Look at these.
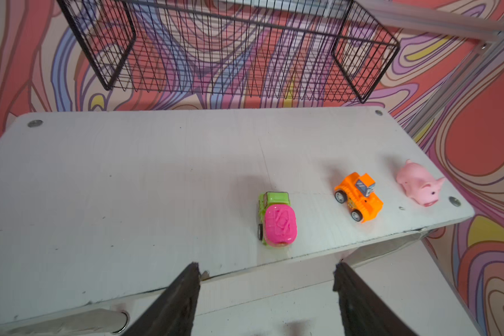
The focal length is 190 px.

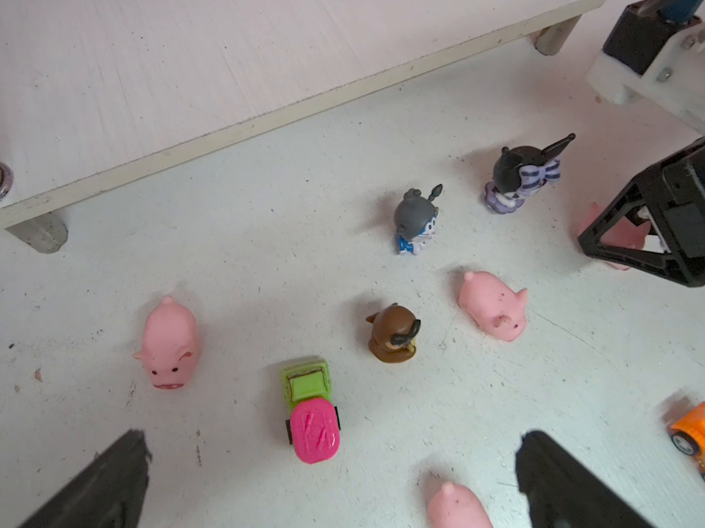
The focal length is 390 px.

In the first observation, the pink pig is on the right.
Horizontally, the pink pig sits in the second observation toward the left.
